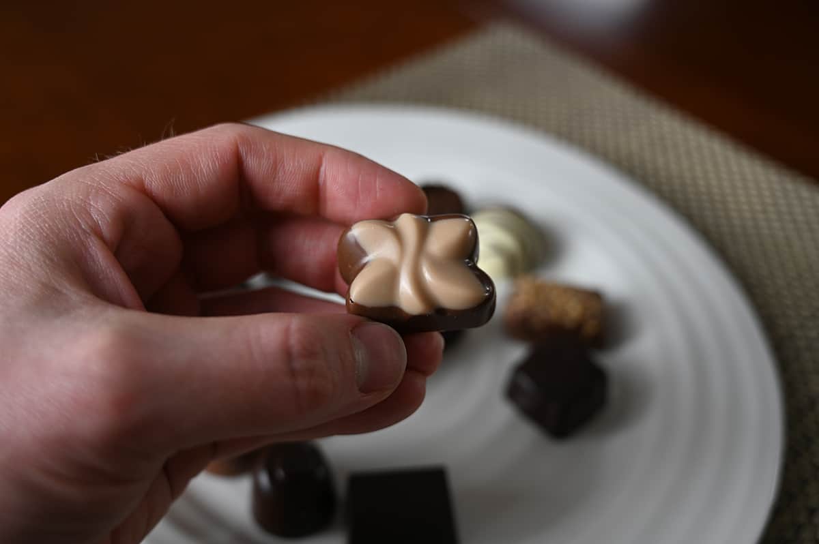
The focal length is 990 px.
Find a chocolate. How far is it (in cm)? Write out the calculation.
Location: (417, 273)
Endpoints: (338, 254), (494, 292)
Size in pixels = √((494 − 338)² + (292 − 254)²) = 161 px
True size ≈ 3.6 cm
Distance from the camera = focal length × true size / size in pixels = 990 × 3.6 / 161 = 22.1 cm
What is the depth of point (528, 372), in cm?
30.8
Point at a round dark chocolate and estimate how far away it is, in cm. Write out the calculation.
Location: (293, 491)
Endpoints: (292, 442), (294, 536)
Size in pixels = √((294 − 292)² + (536 − 442)²) = 94 px
True size ≈ 2.6 cm
Distance from the camera = focal length × true size / size in pixels = 990 × 2.6 / 94 = 27.4 cm
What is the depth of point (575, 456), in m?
0.305
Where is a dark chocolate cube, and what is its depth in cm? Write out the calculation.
Location: (557, 388)
Endpoints: (508, 383), (605, 392)
Size in pixels = √((605 − 508)² + (392 − 383)²) = 97 px
True size ≈ 3.0 cm
Distance from the camera = focal length × true size / size in pixels = 990 × 3.0 / 97 = 30.6 cm
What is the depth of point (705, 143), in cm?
40.6
